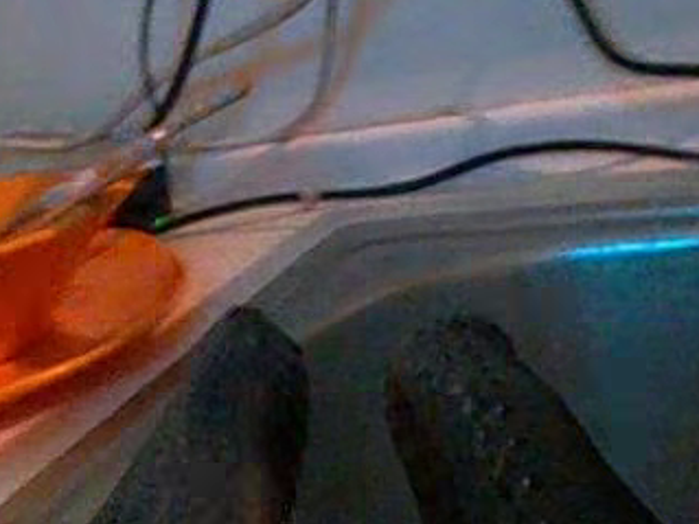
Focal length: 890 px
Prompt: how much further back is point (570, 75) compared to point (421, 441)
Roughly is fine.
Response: ~14 inches

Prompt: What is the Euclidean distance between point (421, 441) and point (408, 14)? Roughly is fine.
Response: ~15 inches

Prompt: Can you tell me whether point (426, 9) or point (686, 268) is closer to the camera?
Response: point (686, 268)

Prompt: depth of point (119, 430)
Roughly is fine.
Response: ~11 inches

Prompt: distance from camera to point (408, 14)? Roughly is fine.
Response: ~18 inches

